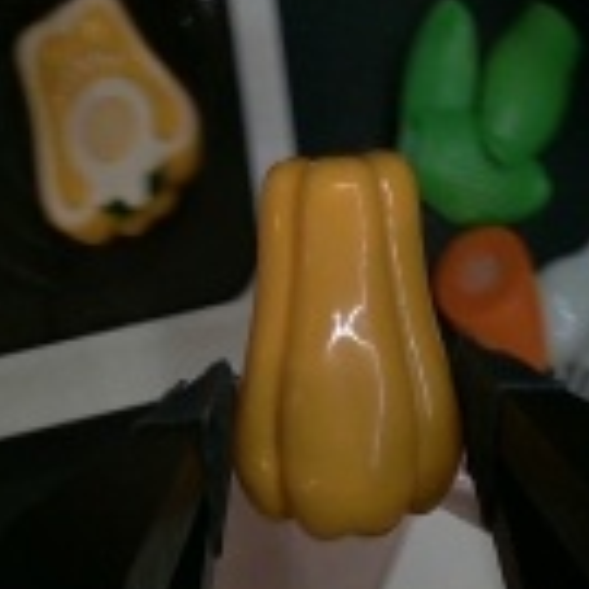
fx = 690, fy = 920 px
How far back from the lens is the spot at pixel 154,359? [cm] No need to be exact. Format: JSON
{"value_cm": 25}
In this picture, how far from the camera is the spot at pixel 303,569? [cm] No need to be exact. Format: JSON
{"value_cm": 27}
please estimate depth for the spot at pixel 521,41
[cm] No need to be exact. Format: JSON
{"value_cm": 27}
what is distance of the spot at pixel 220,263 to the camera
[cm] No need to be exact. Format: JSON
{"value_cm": 25}
